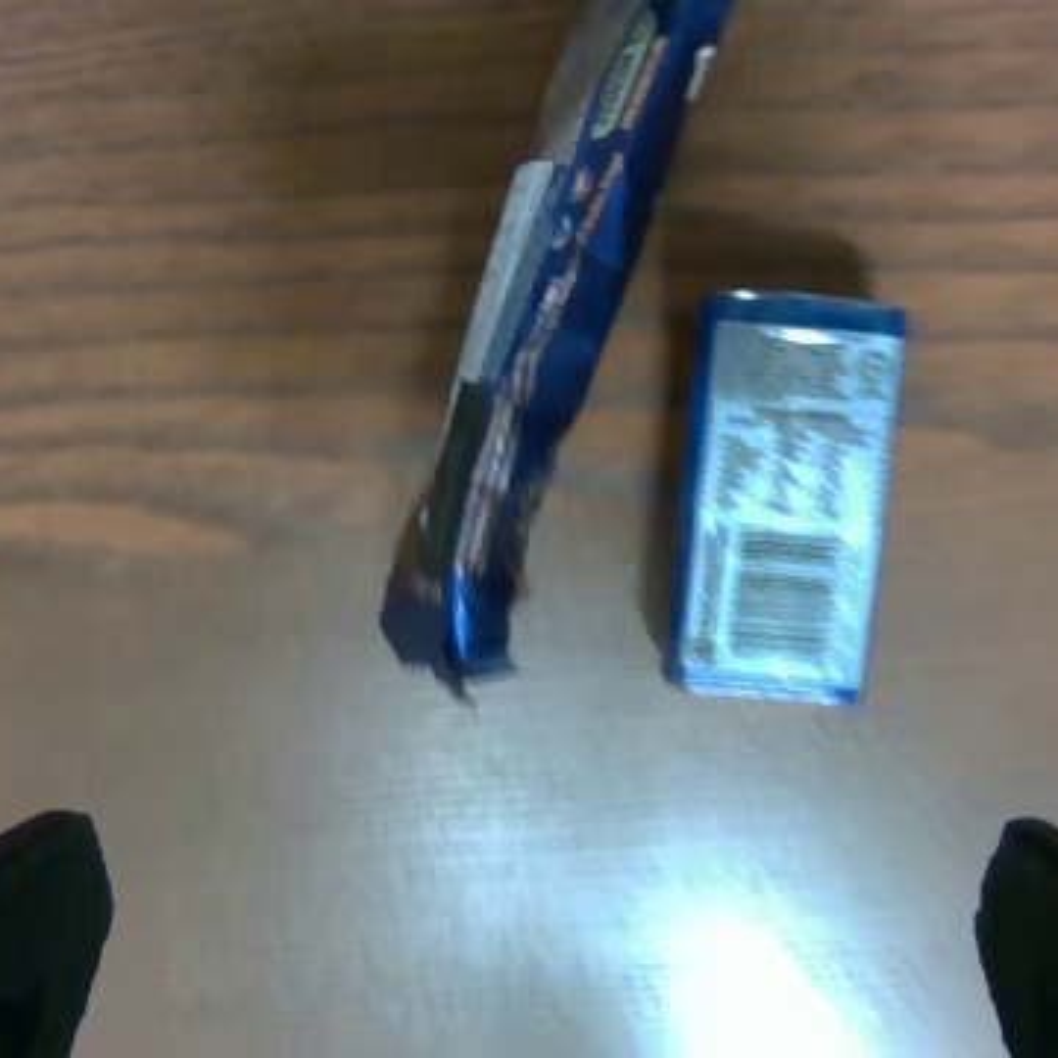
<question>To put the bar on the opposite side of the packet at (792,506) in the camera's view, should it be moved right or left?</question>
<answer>Right.</answer>
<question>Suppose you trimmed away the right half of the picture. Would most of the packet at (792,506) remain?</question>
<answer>No.</answer>
